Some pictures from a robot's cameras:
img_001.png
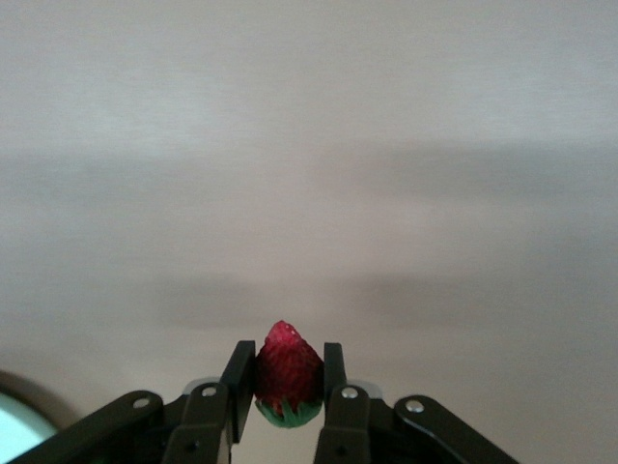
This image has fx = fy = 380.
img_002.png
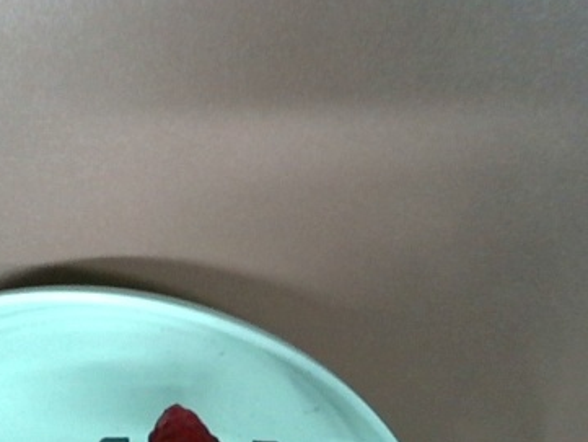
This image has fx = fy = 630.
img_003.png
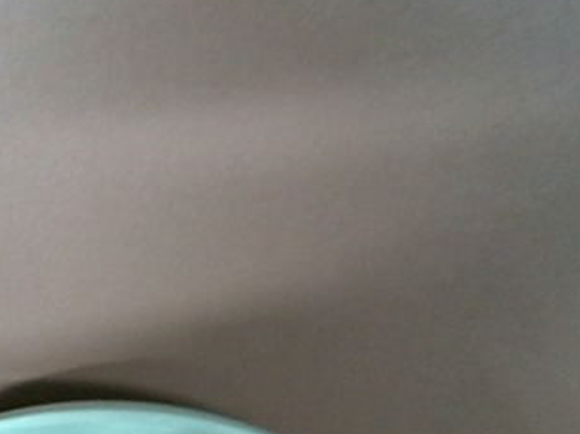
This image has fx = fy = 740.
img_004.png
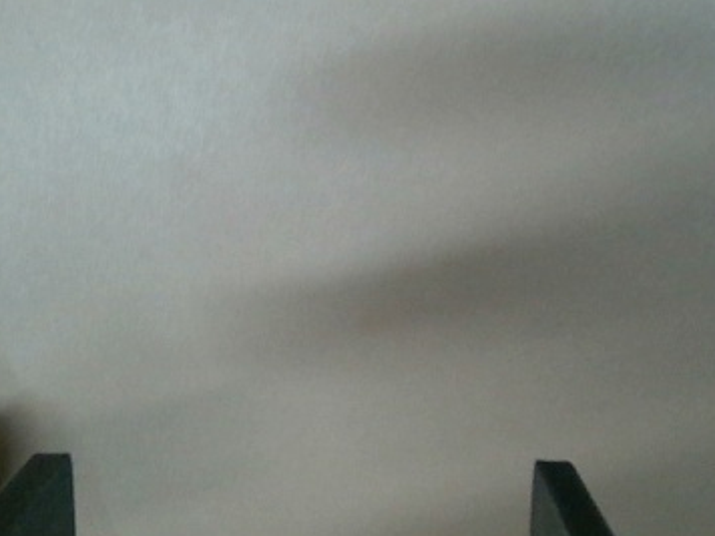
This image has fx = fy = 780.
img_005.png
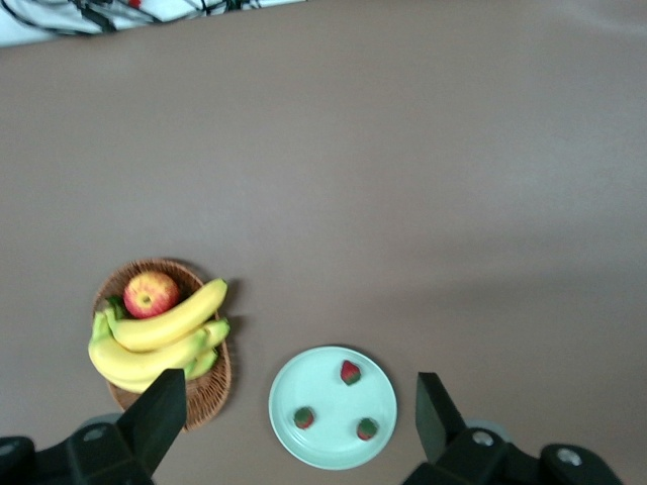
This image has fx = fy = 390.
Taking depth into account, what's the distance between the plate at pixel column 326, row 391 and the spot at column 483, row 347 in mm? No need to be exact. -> 260 millimeters
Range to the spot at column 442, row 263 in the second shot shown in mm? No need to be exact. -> 179 millimeters
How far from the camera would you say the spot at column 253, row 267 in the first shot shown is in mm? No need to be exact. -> 250 millimeters
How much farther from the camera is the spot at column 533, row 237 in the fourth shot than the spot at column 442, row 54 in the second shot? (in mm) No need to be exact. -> 117 millimeters
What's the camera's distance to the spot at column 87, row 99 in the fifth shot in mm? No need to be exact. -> 625 millimeters
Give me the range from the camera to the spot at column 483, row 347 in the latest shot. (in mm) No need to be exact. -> 616 millimeters
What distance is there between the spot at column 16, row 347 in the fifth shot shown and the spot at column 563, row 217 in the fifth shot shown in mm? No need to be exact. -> 914 millimeters
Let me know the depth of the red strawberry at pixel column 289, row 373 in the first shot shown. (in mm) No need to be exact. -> 140 millimeters
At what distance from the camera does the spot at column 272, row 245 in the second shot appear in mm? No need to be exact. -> 173 millimeters
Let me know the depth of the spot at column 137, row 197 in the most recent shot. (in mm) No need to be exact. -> 629 millimeters
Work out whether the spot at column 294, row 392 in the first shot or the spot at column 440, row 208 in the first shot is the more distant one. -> The spot at column 440, row 208 in the first shot
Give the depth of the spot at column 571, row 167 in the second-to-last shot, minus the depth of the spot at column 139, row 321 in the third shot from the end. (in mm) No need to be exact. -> 83 millimeters
